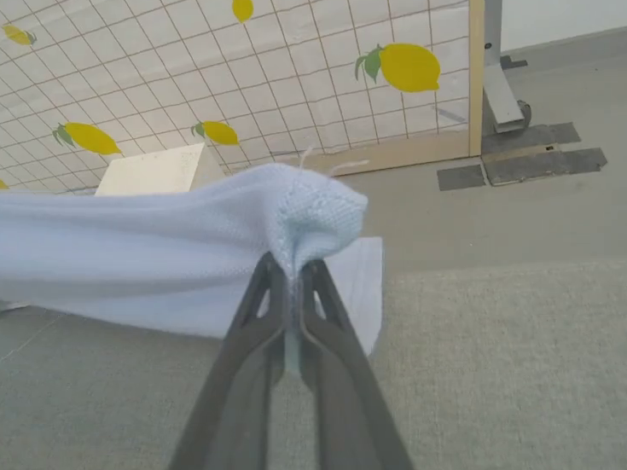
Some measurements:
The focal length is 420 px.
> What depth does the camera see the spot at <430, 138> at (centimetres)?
I'd say 66.5 cm.
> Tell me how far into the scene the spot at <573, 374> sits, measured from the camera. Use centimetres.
Around 18.9 cm.
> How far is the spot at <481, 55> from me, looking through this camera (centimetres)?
55.4 cm or so.
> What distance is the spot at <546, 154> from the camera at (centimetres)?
Roughly 64.5 cm from the viewpoint.
